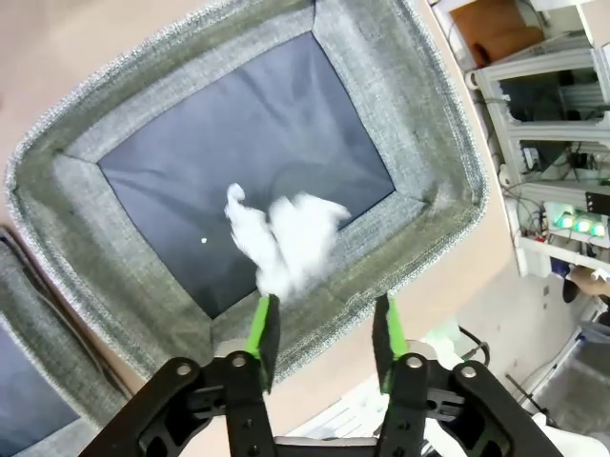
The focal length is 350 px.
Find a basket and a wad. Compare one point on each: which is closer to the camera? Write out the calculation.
Basket: pixel (400, 57), depth: about 24.4 cm
Wad: pixel (287, 239), depth: about 28.2 cm
Compare the depths: 24.4 < 28.2
Closer to the camera: basket
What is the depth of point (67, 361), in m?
0.20
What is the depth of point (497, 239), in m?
0.38
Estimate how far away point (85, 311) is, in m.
0.17
